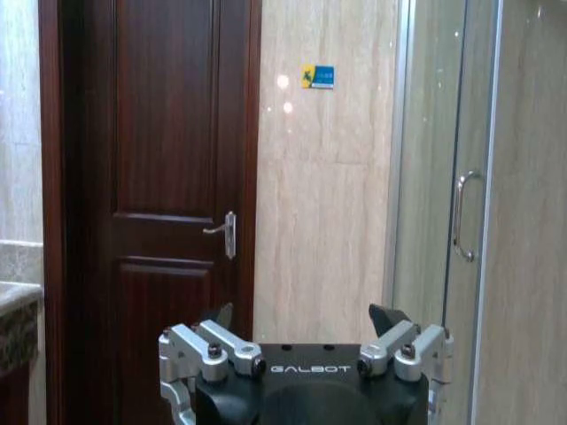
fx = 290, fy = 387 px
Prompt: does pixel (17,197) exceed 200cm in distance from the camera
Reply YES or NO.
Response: NO

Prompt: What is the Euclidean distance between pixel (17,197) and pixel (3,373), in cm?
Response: 47.2

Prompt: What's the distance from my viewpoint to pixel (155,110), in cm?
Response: 115.6

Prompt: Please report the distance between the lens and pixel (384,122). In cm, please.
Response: 111.3

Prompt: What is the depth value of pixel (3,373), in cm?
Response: 98.9

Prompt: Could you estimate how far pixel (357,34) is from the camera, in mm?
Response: 1087

